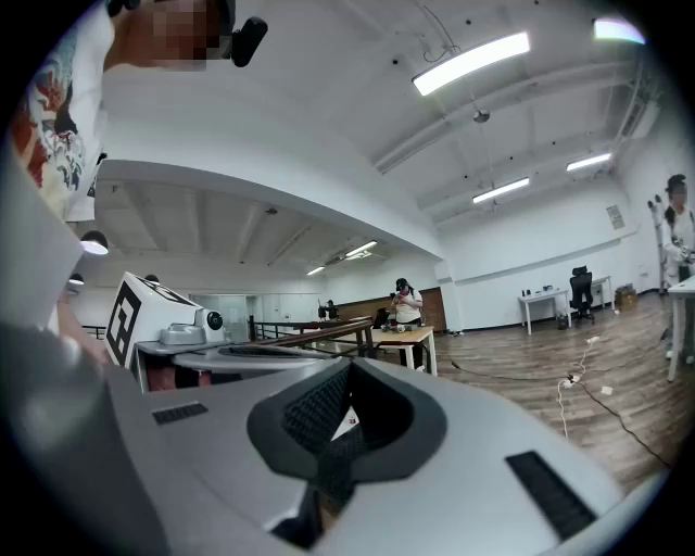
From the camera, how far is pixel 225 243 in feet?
14.767

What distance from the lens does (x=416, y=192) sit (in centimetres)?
340.5

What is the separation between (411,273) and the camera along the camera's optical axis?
5242mm

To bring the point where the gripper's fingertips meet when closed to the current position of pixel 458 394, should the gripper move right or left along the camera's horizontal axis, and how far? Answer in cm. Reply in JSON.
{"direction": "right", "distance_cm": 6.5}

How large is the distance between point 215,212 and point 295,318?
170.09 inches

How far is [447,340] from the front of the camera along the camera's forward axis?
12.086ft

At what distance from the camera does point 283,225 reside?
4.061m

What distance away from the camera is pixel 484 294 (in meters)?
3.685

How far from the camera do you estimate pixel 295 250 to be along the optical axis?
5.558 meters

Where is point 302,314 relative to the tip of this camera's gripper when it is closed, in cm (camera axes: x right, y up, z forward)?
(-180.5, -133.1, 591.8)

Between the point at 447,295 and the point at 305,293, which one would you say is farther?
the point at 305,293

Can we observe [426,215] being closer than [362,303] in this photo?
Yes

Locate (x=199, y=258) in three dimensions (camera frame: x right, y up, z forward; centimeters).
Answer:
(-544.4, 69.5, 465.8)

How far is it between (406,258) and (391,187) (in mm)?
3046

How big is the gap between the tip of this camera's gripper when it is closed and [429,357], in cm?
123.8

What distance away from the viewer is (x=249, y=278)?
588.3 cm

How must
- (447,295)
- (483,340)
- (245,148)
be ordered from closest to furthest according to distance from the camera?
(245,148)
(483,340)
(447,295)

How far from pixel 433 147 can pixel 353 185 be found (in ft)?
5.849

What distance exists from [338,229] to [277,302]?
3.505 m

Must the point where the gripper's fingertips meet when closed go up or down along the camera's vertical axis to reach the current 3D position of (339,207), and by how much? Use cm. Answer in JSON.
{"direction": "up", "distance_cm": 78.7}

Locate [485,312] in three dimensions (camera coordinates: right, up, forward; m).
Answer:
(3.679, -0.922, 3.632)

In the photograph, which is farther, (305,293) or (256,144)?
(305,293)

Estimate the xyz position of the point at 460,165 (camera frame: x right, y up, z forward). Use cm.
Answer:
(221.5, 225.0, 250.9)

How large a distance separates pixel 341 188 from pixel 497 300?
182.10 inches

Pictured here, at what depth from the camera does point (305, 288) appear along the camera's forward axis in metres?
6.509

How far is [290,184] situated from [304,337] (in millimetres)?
1264

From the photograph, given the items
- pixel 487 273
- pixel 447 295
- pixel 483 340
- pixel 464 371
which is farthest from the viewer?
pixel 447 295
